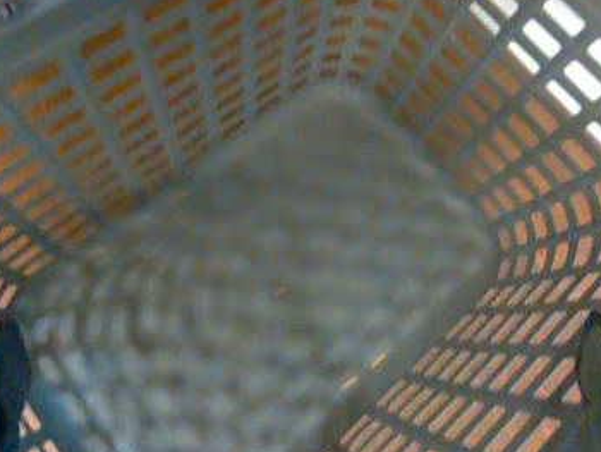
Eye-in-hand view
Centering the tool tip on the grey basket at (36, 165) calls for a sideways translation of 15 cm left.
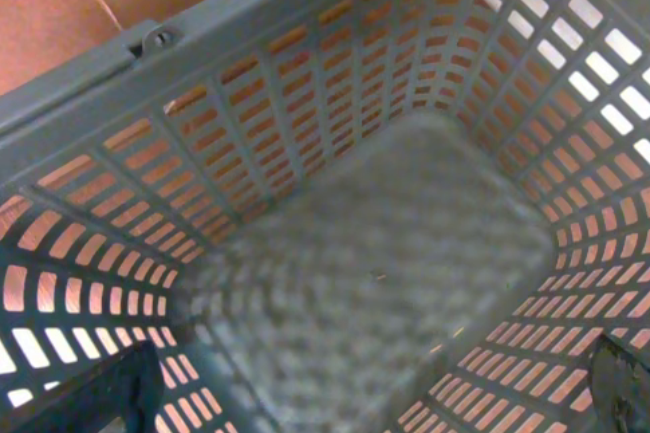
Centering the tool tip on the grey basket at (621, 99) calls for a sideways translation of 17 cm right.
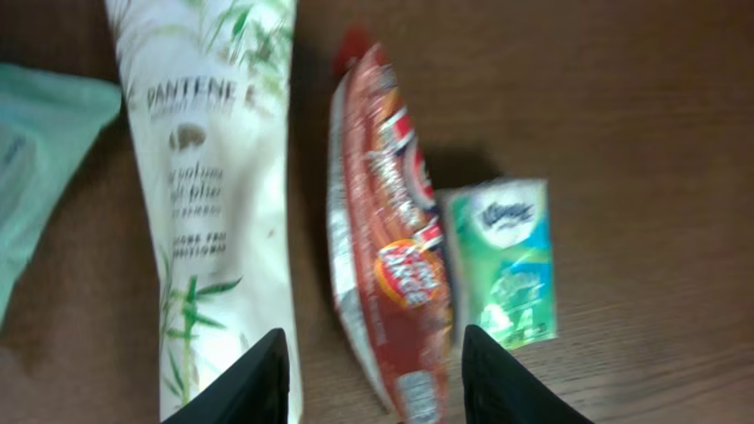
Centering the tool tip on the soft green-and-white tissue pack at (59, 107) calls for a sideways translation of 11 cm left.
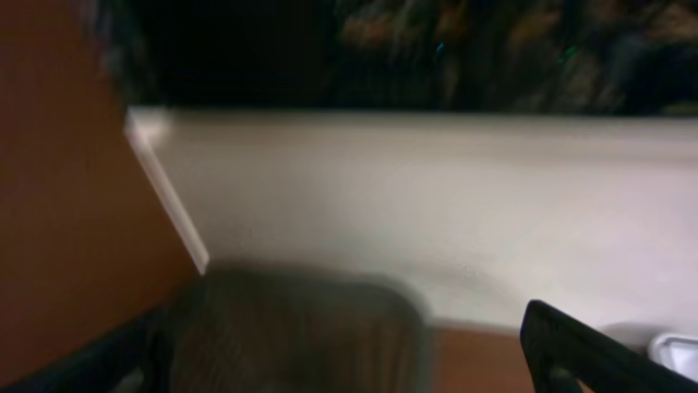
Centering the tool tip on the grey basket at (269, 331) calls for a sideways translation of 11 cm left.
